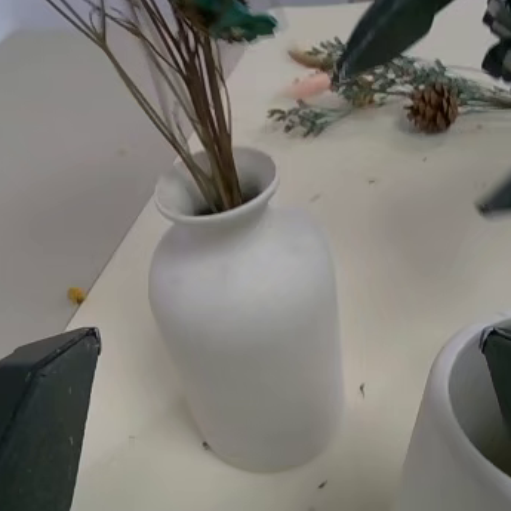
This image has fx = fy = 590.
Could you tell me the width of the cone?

0.038 meters.

